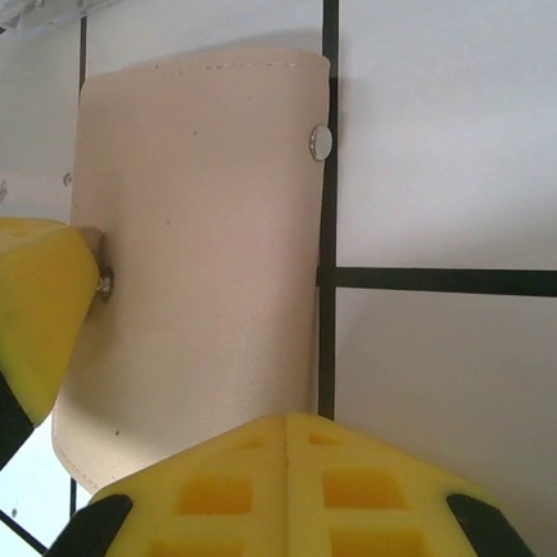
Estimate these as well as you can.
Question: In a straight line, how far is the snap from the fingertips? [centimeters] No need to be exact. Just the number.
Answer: 6

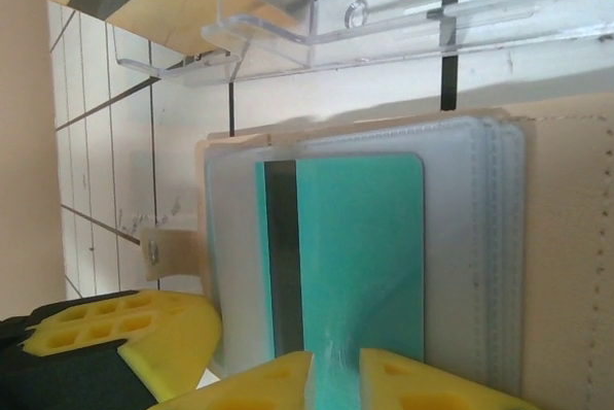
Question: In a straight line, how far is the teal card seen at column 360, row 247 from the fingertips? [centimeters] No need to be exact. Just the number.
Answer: 3

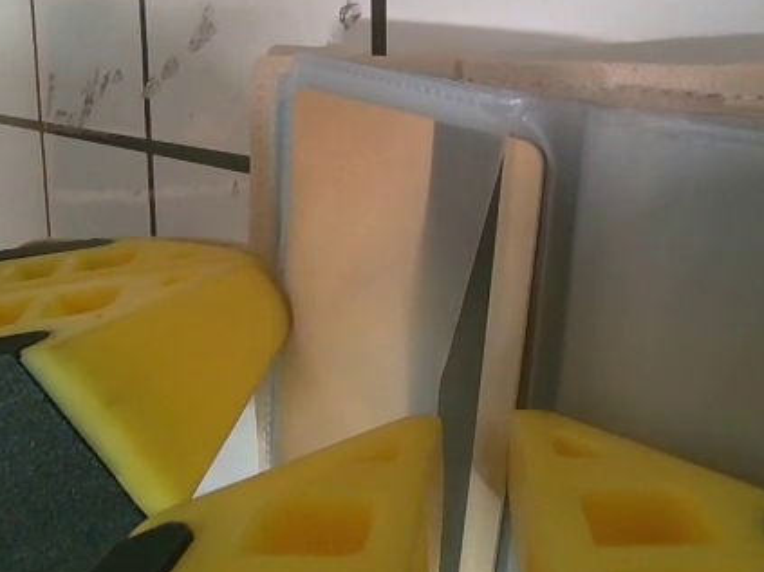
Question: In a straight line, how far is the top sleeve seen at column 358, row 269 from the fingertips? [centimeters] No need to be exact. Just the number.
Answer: 4

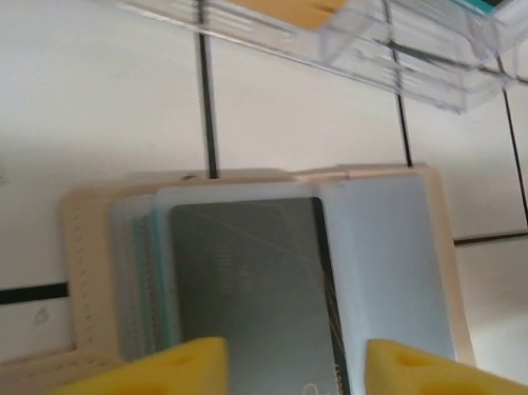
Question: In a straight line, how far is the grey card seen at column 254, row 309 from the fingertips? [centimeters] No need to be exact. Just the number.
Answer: 4

